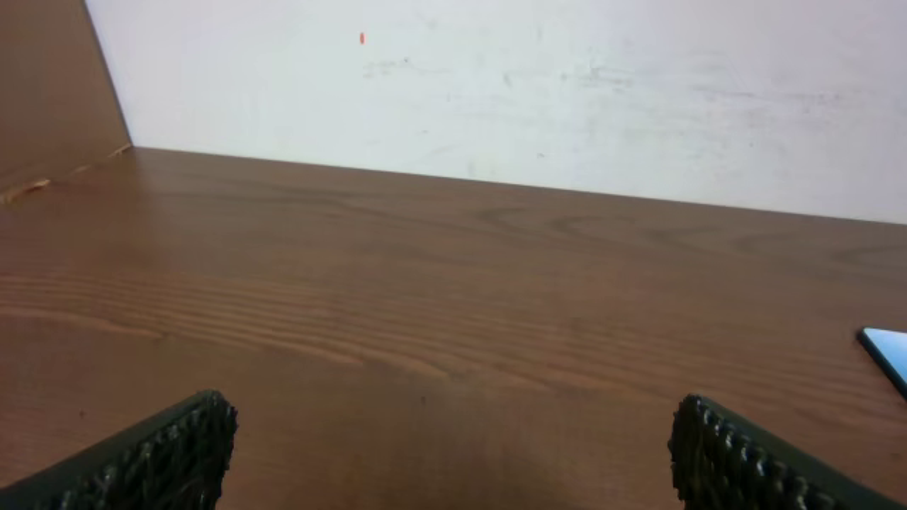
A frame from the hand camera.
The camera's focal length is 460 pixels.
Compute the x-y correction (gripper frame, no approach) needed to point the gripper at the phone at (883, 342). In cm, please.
34.4 cm right / 15.2 cm down

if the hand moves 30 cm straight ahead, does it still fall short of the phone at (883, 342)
no

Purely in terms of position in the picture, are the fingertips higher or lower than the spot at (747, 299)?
lower

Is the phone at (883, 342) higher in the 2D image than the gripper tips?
yes

